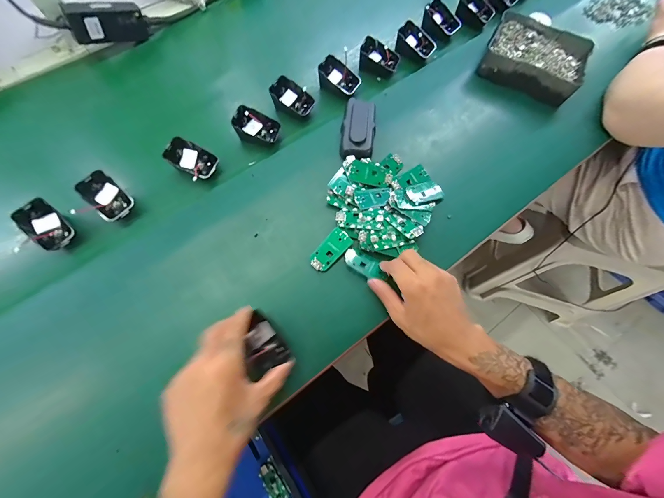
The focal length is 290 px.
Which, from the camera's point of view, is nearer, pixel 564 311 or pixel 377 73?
pixel 377 73

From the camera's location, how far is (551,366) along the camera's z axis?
3.432 ft

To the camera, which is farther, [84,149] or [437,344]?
[84,149]

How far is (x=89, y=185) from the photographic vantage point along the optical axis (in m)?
0.39

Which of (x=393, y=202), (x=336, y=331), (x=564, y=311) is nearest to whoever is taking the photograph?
(x=336, y=331)

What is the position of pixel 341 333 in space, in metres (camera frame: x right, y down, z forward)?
(0.012, 0.107, 0.360)

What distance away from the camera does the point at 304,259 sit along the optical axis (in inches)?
15.22

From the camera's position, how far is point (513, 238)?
97.8 centimetres

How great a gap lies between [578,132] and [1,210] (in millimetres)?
1290

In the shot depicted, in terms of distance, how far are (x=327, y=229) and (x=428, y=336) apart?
0.19m

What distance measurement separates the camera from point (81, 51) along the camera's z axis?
526mm

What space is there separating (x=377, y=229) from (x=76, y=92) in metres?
0.96

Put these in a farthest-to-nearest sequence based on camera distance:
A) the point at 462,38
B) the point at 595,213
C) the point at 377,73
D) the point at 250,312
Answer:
the point at 595,213 > the point at 462,38 > the point at 377,73 > the point at 250,312

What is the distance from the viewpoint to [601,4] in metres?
0.60

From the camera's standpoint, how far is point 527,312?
1079 mm

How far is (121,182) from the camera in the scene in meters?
0.92

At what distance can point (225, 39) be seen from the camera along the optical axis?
2.274 feet

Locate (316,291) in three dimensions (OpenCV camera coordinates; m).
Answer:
(-0.020, 0.055, 0.373)

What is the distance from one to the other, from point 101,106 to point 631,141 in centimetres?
123.8

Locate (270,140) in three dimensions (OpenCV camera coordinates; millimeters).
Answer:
(-97, -171, 448)

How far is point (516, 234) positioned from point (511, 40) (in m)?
0.63

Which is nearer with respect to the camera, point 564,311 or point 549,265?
point 549,265

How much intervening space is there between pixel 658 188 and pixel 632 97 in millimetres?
199
